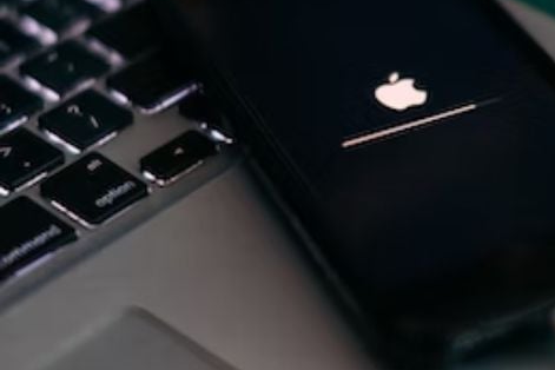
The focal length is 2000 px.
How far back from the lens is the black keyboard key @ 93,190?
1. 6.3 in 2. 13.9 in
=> 2
